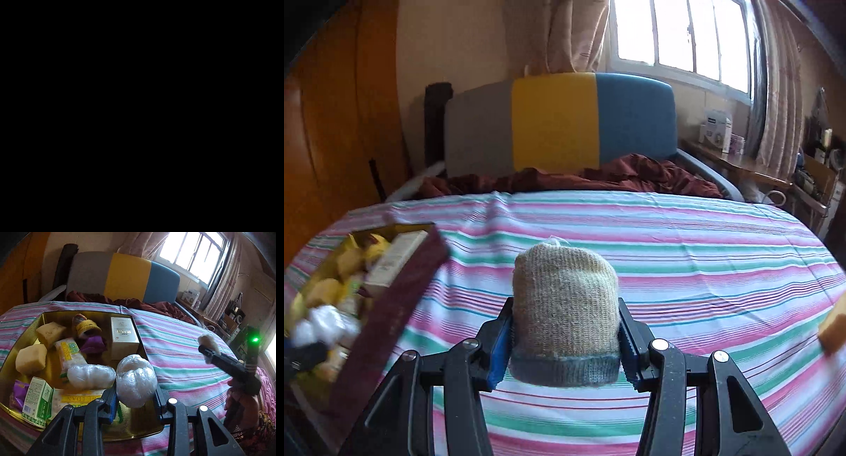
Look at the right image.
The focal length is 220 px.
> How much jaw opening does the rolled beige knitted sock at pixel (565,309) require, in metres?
0.049 metres.
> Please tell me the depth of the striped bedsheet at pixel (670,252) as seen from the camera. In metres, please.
0.276 metres.
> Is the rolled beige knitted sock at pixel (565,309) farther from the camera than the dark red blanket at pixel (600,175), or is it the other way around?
The dark red blanket.
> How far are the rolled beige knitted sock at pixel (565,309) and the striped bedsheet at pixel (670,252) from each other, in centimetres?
24.1 centimetres.
